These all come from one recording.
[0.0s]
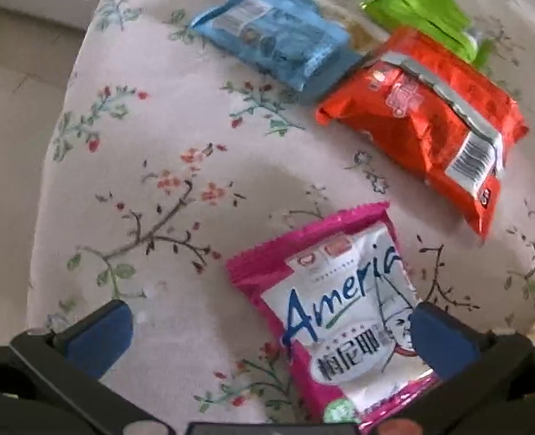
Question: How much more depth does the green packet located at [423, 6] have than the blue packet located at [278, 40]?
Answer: 0.046 m

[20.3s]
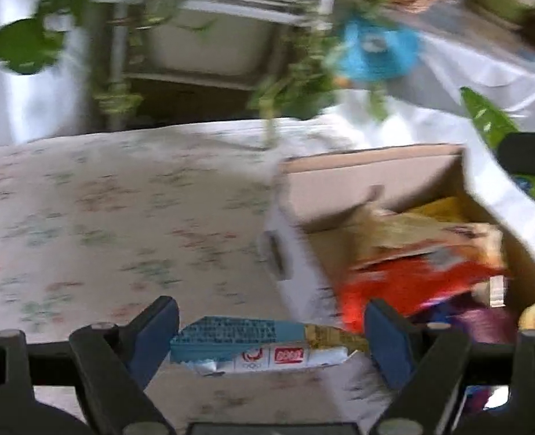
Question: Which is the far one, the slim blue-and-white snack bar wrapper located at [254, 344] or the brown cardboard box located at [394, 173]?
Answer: The brown cardboard box

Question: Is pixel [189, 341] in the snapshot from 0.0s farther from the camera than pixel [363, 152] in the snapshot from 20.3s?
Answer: No

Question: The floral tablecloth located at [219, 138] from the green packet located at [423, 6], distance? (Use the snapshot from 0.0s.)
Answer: 0.163 m

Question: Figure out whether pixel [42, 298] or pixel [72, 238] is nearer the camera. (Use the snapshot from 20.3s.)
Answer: Pixel [42, 298]

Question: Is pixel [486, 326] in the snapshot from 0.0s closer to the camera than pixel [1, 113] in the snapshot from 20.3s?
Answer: Yes

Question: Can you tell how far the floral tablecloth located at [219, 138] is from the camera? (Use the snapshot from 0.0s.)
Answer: 0.192 m

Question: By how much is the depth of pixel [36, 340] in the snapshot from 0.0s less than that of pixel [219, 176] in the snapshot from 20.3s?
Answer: 0.330 m

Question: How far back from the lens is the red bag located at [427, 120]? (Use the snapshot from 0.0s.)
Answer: 0.183 m

